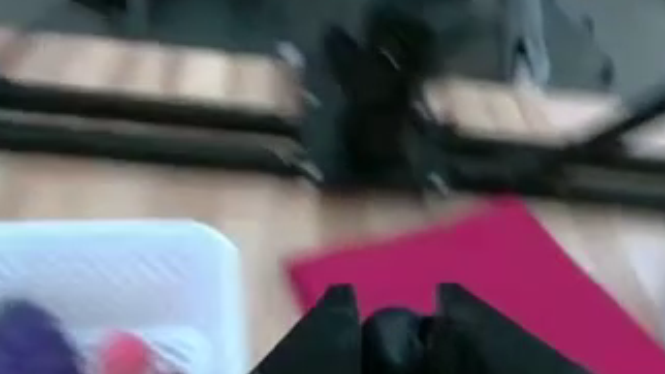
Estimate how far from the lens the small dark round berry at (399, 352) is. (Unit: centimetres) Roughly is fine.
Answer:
approximately 10 centimetres
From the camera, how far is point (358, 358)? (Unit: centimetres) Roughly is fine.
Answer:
approximately 8 centimetres
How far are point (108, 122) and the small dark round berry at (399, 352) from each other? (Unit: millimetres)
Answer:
approximately 526 millimetres
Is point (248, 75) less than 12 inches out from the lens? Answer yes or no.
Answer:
no
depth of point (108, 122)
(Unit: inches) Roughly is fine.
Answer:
approximately 23 inches
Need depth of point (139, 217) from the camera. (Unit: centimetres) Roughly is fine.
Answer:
approximately 51 centimetres
